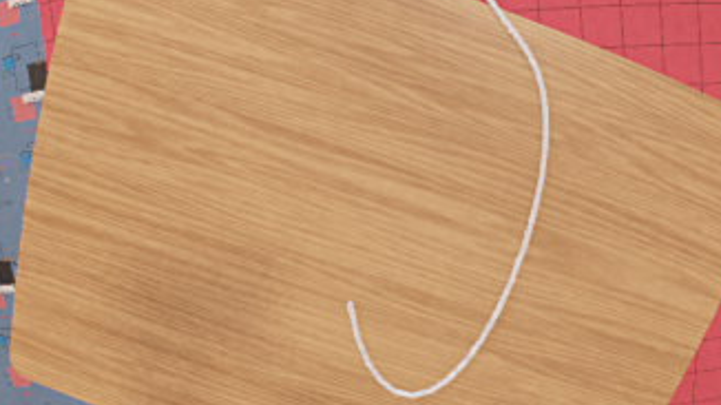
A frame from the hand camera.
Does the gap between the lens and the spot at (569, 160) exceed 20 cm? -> yes
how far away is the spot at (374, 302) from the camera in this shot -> Roughly 41.8 cm.
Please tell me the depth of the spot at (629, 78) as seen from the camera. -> Its depth is about 37.1 cm.
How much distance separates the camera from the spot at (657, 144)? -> Estimated at 37.9 cm.
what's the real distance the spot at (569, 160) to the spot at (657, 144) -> About 5.4 cm, straight-line.
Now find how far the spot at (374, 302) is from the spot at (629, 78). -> It comes to 19.8 cm.
